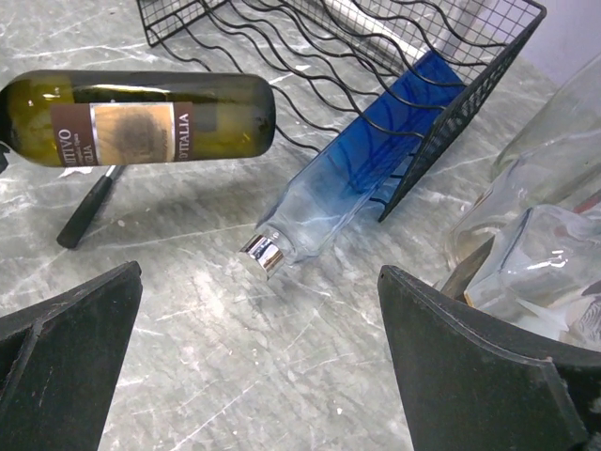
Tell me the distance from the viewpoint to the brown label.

~29.7 cm.

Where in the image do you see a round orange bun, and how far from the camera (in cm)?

Not found.

